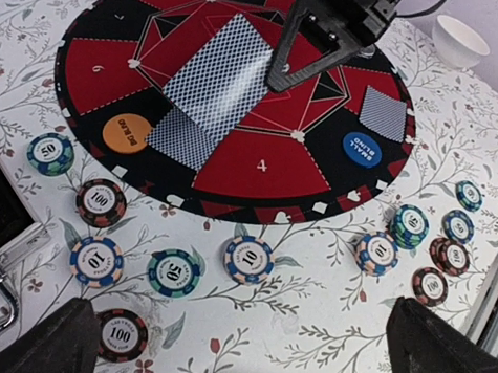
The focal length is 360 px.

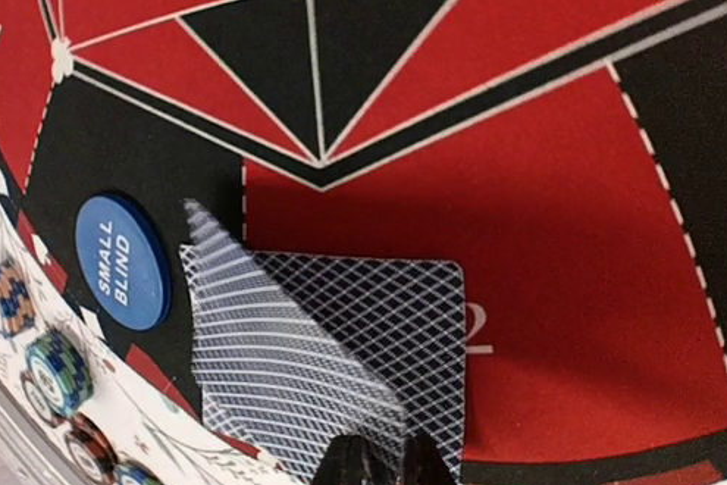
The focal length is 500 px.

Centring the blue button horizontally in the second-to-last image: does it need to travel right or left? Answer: Left
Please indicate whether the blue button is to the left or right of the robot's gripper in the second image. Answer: Left
